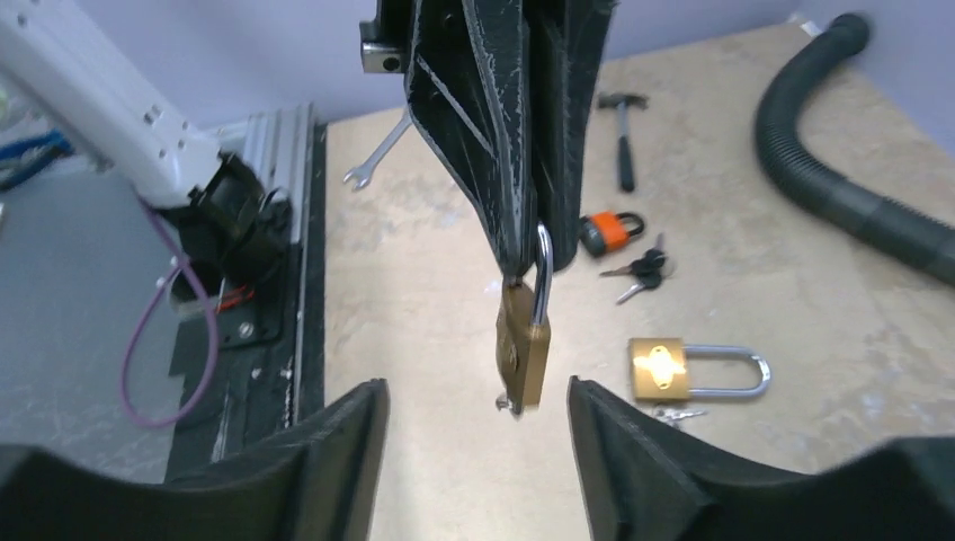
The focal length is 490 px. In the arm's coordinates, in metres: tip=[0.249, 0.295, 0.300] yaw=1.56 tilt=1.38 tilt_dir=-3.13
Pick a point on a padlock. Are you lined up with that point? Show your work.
Padlock: at (658, 354)
Spot straight below the gripper: below the image
Error right in the image ≈ 0.124 m
Error up in the image ≈ 0.143 m
Image right, in the arm's axes = (cos(yaw), sin(yaw)) = (cos(1.56), sin(1.56)) = (0.011, 1.000)
Image up, in the arm's axes = (-sin(yaw), cos(yaw)) = (-1.000, 0.011)
Move = error right × image right + error up × image up = 0.124 × (0.011, 1.000) + 0.143 × (-1.000, 0.011) = (-0.142, 0.126) m
New position = tip + move = (0.249, 0.295) + (-0.142, 0.126) = (0.107, 0.421) m
Distance to move = √((-0.142)² + 0.126²) = 0.190 m
Lined up (within 0.02 m)? 0.190 ≥ 0.02, so no
